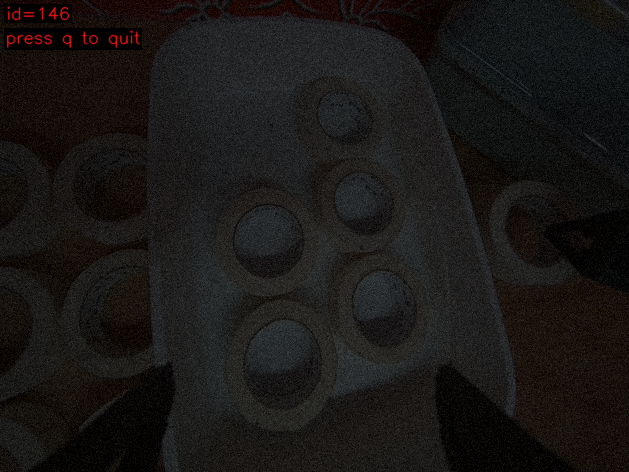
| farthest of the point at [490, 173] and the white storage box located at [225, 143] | the point at [490, 173] |
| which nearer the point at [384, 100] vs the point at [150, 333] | the point at [150, 333] |
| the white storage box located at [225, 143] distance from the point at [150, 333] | 23.2 centimetres |
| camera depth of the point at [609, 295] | 44.4 centimetres |
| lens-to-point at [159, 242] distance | 22.1 centimetres |
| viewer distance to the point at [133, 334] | 27.7 centimetres |
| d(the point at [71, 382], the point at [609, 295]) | 73.4 centimetres |
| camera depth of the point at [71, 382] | 25.6 centimetres |
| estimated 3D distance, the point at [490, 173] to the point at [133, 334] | 53.8 centimetres |
